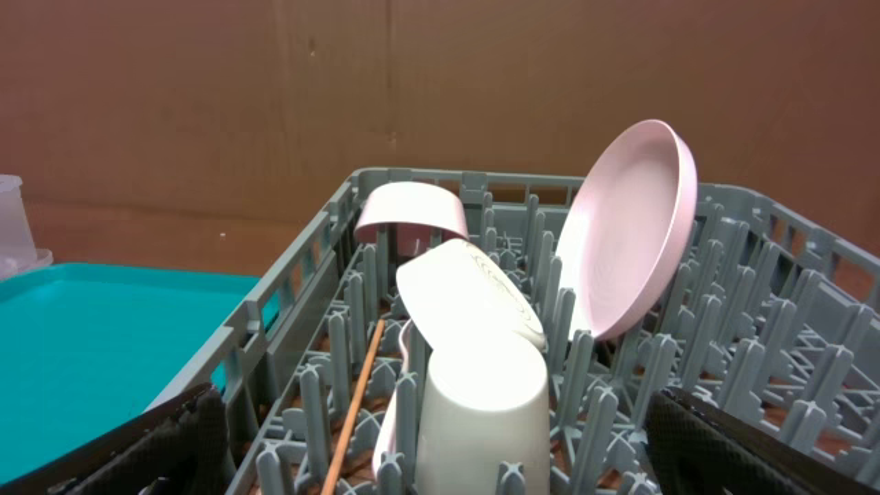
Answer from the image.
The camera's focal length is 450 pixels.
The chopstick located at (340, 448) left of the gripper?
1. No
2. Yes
2.
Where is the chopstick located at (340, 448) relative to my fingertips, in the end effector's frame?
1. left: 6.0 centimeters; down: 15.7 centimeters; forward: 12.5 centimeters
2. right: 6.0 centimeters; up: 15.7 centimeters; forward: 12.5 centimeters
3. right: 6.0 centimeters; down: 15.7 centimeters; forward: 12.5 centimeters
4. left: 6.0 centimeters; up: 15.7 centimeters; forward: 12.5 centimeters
1.
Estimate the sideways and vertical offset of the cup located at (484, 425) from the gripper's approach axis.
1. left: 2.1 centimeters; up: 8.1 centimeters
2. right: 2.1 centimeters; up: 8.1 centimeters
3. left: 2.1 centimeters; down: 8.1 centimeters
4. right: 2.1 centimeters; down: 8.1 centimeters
4.
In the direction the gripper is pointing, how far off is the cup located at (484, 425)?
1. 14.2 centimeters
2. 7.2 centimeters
2.
